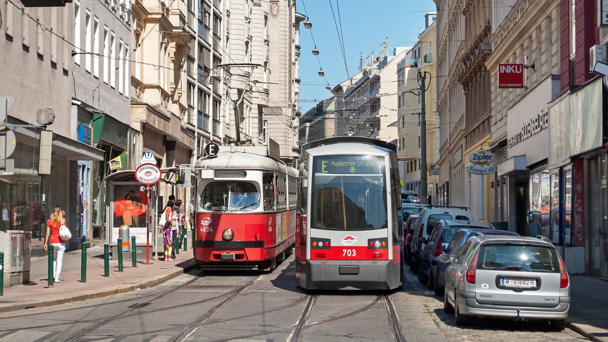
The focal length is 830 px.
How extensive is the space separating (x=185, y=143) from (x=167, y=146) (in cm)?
254

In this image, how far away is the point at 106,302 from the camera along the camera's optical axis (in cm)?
1512

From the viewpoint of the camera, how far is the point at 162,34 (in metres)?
39.4

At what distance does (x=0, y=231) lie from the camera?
1639 centimetres

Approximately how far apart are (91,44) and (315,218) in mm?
16047

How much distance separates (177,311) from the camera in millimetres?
13758

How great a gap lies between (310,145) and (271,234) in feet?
15.2

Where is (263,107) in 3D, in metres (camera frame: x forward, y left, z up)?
(72.75, 3.53, 5.60)

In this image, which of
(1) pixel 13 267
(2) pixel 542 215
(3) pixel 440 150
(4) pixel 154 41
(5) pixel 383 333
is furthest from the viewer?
(3) pixel 440 150

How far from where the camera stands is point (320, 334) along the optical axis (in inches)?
447

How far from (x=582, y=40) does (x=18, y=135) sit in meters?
14.5

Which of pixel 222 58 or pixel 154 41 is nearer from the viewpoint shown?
pixel 154 41

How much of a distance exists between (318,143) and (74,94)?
12786 millimetres

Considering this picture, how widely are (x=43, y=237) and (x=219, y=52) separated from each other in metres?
32.8

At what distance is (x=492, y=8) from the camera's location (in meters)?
37.0

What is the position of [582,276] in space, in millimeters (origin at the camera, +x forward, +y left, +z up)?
(20328, -6870, -2603)

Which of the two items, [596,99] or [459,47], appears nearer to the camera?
[596,99]

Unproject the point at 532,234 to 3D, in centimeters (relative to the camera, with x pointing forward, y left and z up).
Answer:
(2677, -742, -206)

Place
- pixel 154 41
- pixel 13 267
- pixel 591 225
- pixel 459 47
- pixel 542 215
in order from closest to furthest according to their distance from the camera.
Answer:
pixel 13 267
pixel 591 225
pixel 542 215
pixel 154 41
pixel 459 47

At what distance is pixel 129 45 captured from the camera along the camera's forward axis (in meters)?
35.3

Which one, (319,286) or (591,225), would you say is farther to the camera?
(591,225)

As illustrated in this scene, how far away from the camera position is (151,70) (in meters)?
38.1

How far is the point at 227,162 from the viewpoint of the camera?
21312 millimetres
